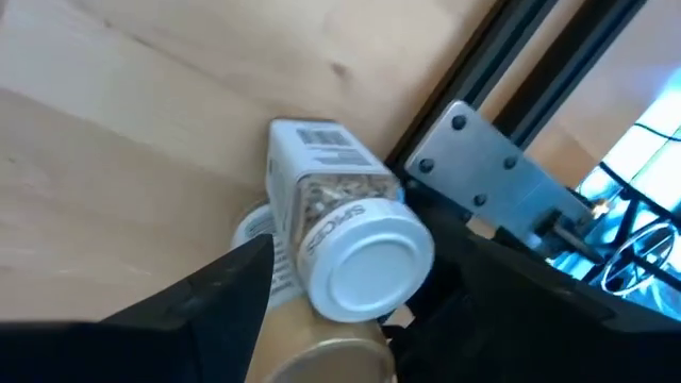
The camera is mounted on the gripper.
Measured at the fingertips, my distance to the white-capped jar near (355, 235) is 0.8 centimetres.
